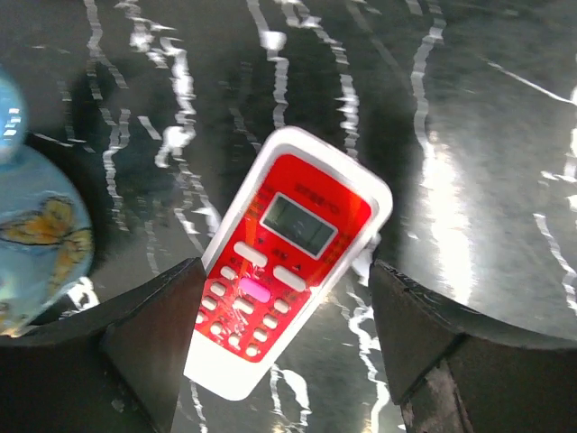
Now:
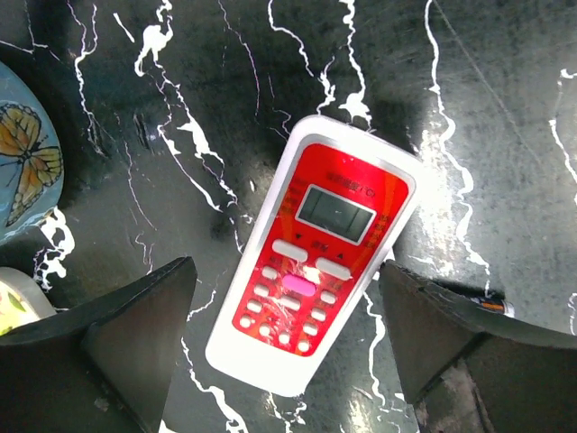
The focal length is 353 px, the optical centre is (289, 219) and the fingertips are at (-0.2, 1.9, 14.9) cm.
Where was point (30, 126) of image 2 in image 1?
[64, 214]
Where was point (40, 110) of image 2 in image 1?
[74, 197]
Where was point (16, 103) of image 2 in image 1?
[54, 193]
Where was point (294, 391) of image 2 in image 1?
out of view
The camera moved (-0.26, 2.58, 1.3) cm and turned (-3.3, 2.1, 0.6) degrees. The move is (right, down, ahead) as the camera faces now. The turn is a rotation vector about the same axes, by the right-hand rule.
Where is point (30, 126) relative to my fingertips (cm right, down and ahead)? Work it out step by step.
Same point in image 1: (64, 214)
Lens distortion: small
Corrected for the turn = (64, 214) rotated by (3.3, -2.1, -0.6) degrees = (45, 196)
Disparity in y = 196 - 126 = 70 px
Pixels from centre = 196 - 219 = -23 px
Depth = (focal length * move down - pixels from centre * move ahead) / disparity = (353 * 2.58 - (-23) * 1.3) / 70 = (910.74 - (-29.9)) / 70 = 940.64 / 70 = 13.4 cm
Right of the camera ~ -10.0 cm
Down from the camera ~ -3.6 cm
From the fingertips = (right, down, depth) - fingertips = (-10.0, -3.6, 13.4) - (-0.2, 1.9, 14.9) = (-9.8, -5.5, -1.5) cm
Between the fingers? no
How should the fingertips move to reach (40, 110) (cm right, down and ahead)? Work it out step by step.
Same point in image 1: (74, 197)
Lens distortion: small
Corrected for the turn = (74, 197) rotated by (3.3, -2.1, -0.6) degrees = (54, 178)
Disparity in y = 178 - 110 = 68 px
Pixels from centre = 178 - 219 = -41 px
Depth = (focal length * move down - pixels from centre * move ahead) / disparity = (353 * 2.58 - (-41) * 1.3) / 68 = (910.74 - (-53.3)) / 68 = 964.04 / 68 = 14.2 cm
Right of the camera ~ -10.2 cm
Down from the camera ~ -4.5 cm
From the fingertips = (right, down, depth) - fingertips = (-10.2, -4.5, 14.2) - (-0.2, 1.9, 14.9) = (-10.0, -6.4, -0.7) cm
Between the fingers? no
